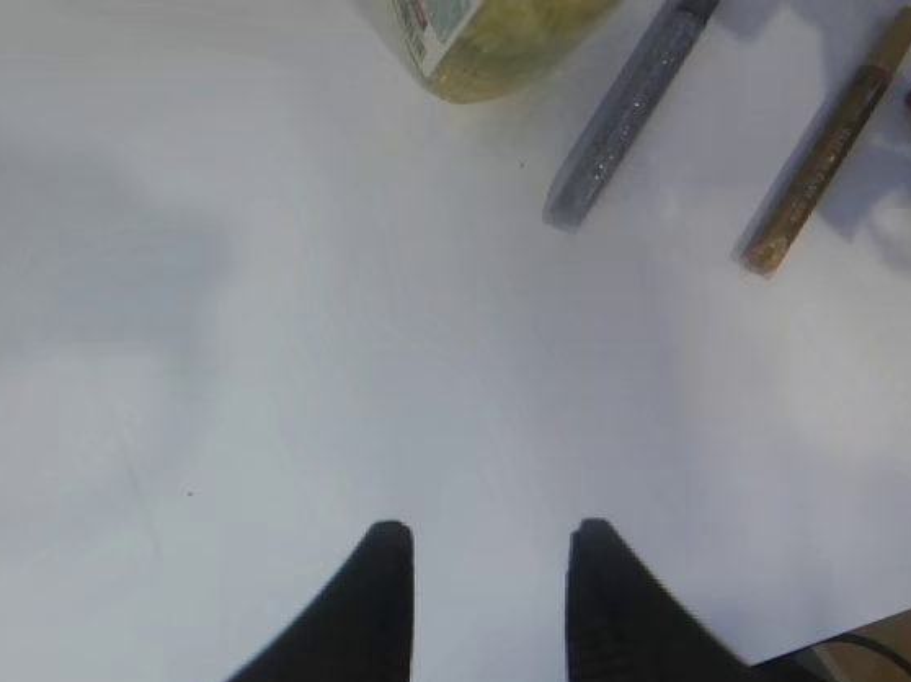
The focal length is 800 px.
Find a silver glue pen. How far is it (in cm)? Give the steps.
Location: (595, 159)
Endpoints: (607, 95), (647, 120)
Size in the image = sqrt((647 - 607)**2 + (120 - 95)**2) = 47 px
Actual size ~ 1.9 cm
Distance from the camera = focal length * actual size / size in the image = 800 * 1.9 / 47 = 32.3 cm
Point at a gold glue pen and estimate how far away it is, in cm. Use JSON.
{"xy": [768, 248], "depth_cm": 33.5}
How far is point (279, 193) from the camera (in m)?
0.293
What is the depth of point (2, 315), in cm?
27.3
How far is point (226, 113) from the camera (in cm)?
28.7
